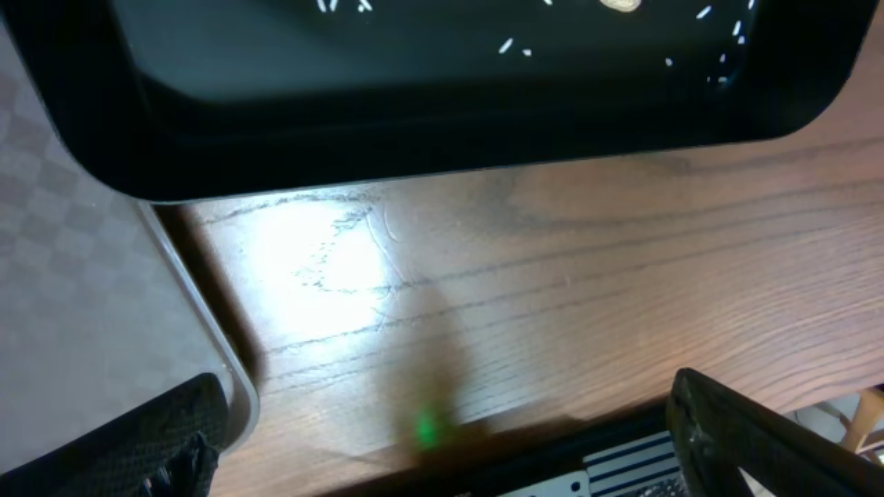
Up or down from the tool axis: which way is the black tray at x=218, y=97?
up
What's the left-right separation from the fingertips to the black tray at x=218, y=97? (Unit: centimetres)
left by 8.4 centimetres
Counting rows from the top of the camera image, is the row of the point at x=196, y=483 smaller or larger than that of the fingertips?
larger
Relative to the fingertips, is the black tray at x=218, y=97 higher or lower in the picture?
higher
